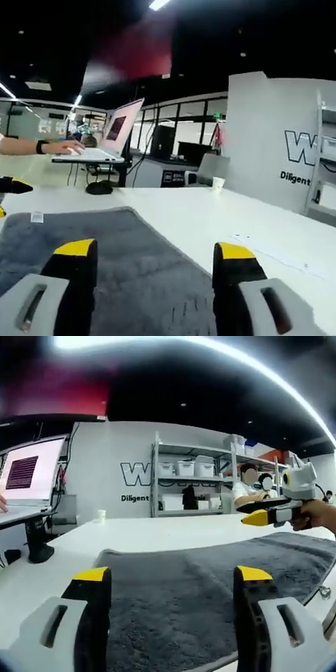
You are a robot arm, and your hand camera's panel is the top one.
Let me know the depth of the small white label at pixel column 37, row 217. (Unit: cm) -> 26.6 centimetres
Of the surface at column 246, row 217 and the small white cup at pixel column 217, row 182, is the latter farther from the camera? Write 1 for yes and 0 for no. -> 1
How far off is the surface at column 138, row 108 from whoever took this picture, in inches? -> 23.4 inches
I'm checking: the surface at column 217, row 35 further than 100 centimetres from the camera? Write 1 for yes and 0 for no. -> 1
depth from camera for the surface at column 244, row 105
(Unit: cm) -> 283.8 centimetres
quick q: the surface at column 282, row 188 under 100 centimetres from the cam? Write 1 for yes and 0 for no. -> 0
